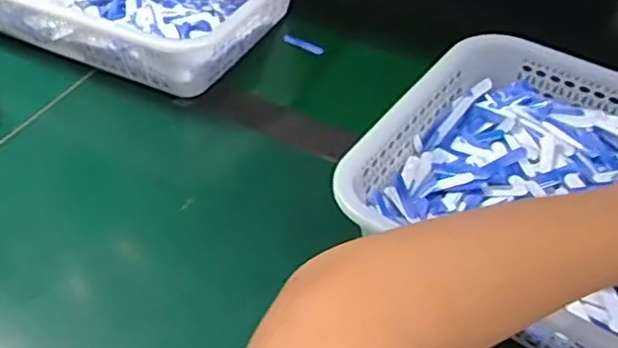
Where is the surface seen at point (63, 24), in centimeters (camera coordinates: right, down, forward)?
(-24.0, -14.3, 64.0)

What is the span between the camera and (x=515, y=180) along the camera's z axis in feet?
1.724

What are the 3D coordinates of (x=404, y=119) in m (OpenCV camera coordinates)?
(0.075, -0.041, 0.538)

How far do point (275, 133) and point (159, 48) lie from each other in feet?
0.433

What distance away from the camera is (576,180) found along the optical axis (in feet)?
1.716

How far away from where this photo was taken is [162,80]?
64.0 cm

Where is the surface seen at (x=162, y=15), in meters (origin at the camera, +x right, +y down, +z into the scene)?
(-0.149, -0.157, 0.669)

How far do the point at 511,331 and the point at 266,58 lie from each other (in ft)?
1.644

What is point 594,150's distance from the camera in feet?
1.787

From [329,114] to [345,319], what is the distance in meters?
0.503

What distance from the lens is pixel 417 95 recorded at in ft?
1.800

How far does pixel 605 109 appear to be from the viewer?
0.573m

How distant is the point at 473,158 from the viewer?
55.2 centimetres

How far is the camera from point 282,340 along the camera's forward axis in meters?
0.237

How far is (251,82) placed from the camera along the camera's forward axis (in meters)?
0.723
